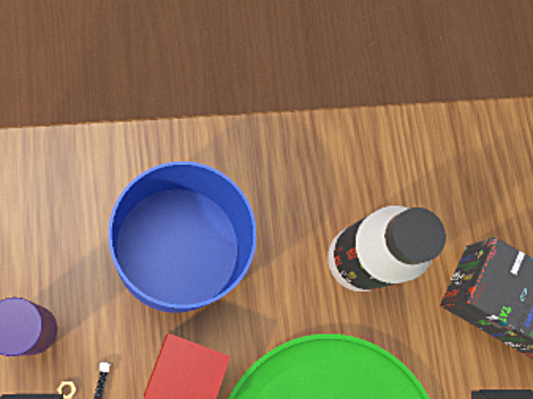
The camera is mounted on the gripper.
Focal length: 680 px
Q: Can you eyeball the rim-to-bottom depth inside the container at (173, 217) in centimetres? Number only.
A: 6.1
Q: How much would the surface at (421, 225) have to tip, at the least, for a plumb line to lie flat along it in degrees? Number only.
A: 90
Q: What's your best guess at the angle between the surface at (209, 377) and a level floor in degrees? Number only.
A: 0
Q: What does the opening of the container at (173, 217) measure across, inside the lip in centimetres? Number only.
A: 8.0
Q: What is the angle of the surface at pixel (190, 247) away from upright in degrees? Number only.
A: 90
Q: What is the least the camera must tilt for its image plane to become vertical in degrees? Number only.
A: 74
